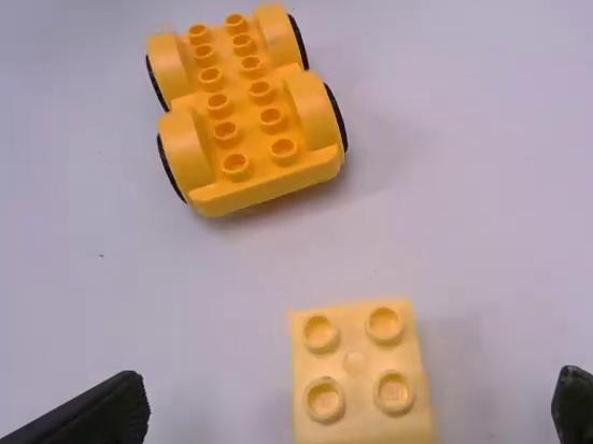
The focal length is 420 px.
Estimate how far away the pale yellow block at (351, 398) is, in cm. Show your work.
Physical span: about 3.1 cm
Opposite edges: (291, 402), (429, 394)
Apparent span = sqrt((429 - 291)^2 + (402 - 394)^2) = 138 px
Depth = focal length * physical span / apparent span = 420 * 3.1 / 138 = 9.4 cm
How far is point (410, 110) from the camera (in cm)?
17.6
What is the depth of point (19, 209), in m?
0.164
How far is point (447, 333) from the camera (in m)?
0.125
